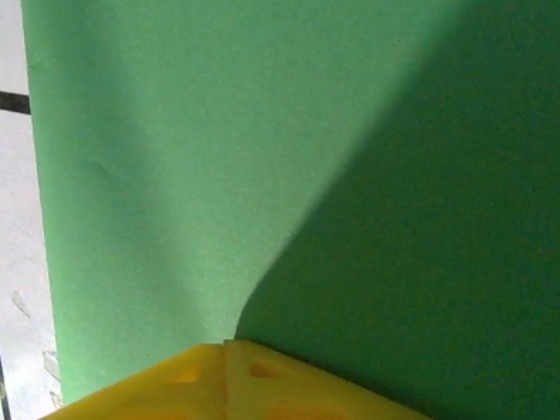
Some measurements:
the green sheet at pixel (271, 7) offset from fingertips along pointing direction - 6mm
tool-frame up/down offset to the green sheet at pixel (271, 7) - 59mm up
